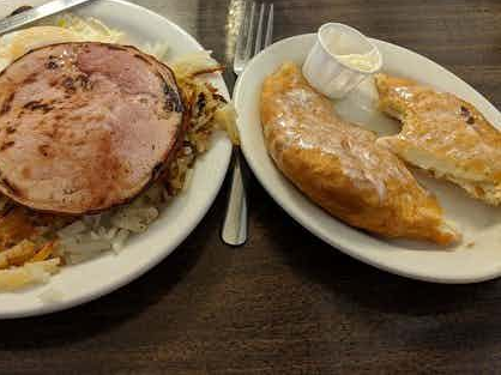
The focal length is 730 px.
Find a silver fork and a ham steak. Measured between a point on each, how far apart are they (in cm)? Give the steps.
Silver fork: pixel (236, 191), depth ≈ 44.5 cm
Ham steak: pixel (76, 127), depth ≈ 42.2 cm
Offset across the image ≈ 10.3 cm
Depth offset = 44.5 - 42.2 = 2.3 cm
Straight-line distance = sqrt(offset across the image^2 + depth offset^2) = sqrt(10.3^2 + 2.3^2) = 10.6 cm
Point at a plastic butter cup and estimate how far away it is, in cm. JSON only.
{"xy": [340, 60], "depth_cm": 47.3}
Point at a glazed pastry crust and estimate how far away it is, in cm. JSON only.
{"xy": [344, 163], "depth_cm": 41.6}
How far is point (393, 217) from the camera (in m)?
0.407
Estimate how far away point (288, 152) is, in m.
0.427
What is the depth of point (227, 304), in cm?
40.9
